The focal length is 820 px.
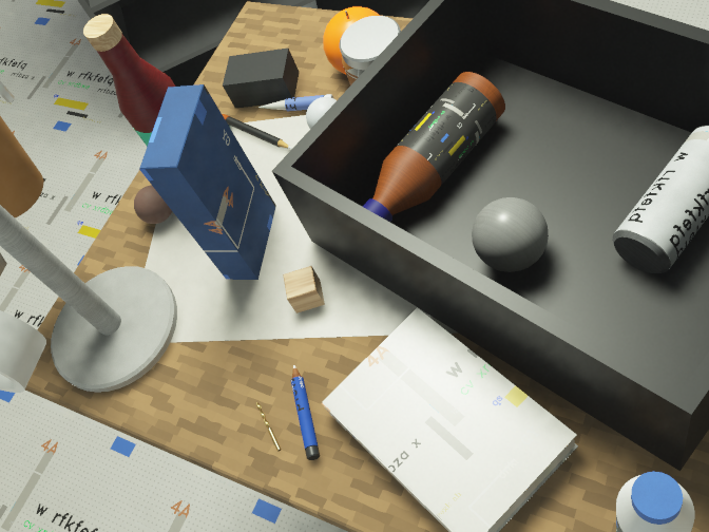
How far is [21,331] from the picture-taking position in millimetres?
709

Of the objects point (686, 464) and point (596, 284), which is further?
point (596, 284)

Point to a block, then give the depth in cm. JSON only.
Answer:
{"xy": [261, 78], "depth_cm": 92.5}

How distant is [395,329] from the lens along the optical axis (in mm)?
728

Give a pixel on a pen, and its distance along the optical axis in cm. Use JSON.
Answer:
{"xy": [255, 132], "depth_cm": 92.7}

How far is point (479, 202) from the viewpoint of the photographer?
2.638 feet

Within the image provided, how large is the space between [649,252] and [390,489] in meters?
0.290

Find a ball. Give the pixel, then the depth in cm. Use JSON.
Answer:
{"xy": [510, 234], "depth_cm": 70.4}

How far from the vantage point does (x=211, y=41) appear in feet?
6.183

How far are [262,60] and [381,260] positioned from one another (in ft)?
1.122

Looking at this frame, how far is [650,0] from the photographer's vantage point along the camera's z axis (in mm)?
1894

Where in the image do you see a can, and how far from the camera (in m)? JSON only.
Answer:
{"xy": [681, 198], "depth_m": 0.689}

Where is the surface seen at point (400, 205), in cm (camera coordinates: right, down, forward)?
(4.4, -5.8, 78.7)

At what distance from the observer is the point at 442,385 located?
68.9 cm

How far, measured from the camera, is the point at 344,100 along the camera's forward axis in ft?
2.492

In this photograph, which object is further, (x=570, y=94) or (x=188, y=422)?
(x=570, y=94)

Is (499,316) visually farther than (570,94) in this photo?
No

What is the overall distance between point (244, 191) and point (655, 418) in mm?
425

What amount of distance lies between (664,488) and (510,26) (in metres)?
0.496

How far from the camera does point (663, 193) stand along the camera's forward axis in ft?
2.284

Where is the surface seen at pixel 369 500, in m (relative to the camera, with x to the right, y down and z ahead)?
(0.013, 0.196, 0.683)
